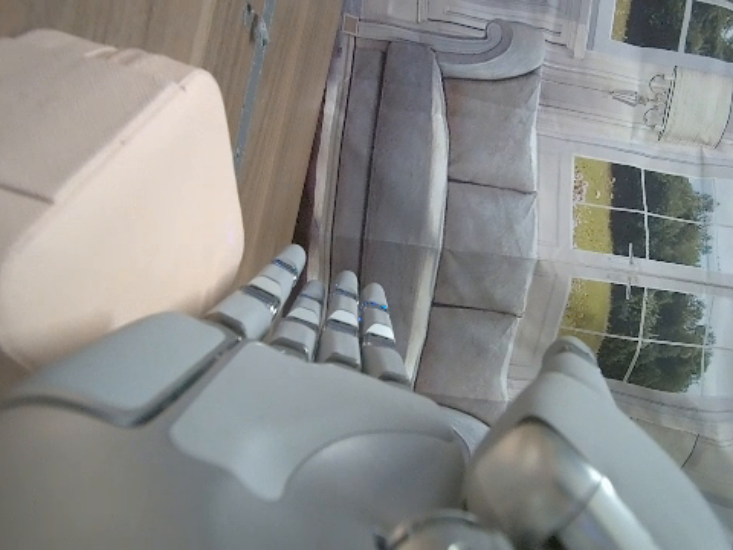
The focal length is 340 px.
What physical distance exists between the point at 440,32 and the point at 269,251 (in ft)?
1.411

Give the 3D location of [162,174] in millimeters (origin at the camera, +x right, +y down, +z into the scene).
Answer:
(-51, -23, 93)

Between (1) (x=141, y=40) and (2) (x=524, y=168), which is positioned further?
(2) (x=524, y=168)

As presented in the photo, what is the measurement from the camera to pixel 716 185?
528mm

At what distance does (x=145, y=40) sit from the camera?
155 millimetres

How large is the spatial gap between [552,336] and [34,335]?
59.3cm

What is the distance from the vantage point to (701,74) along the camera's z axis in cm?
53.3

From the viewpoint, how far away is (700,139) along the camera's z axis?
54.2 centimetres

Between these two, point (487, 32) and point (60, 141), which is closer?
point (60, 141)

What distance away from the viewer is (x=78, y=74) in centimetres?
8.9

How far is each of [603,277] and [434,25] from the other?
463mm

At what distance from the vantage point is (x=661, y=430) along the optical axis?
0.528 m

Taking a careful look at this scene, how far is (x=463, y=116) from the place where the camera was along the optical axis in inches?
21.47

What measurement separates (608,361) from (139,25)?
65.4cm

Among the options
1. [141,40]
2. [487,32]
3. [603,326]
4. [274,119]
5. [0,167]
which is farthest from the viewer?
[487,32]

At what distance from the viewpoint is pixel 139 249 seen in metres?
0.091

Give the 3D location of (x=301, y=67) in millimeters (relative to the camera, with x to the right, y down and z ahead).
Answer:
(-71, -217, 405)

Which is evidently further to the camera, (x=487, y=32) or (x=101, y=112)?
(x=487, y=32)

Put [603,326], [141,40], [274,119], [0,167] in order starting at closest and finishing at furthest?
[0,167], [141,40], [274,119], [603,326]

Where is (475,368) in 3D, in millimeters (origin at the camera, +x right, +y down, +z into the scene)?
(186, 147, 549)

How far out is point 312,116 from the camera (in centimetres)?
50.2

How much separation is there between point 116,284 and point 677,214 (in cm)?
73.5

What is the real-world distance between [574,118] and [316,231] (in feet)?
1.530
